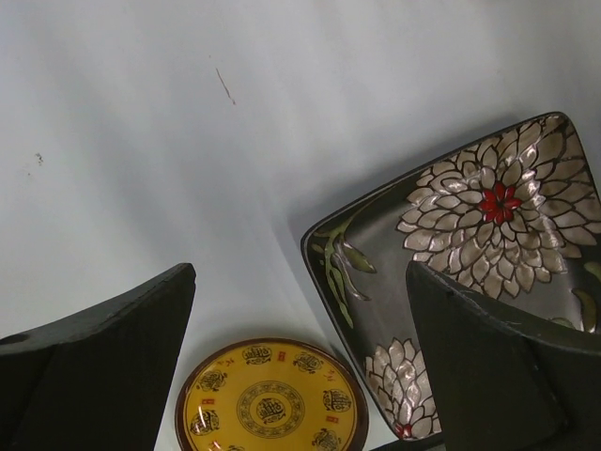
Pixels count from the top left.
Q: If the goal is to get the floral plate at (500, 215) farther from the photo's vertical midline, should I tap its right or left side?
A: Left.
Q: Right or left: which direction should I push the floral plate at (500, 215) to widen its gap from the photo's centre line?
A: Right.
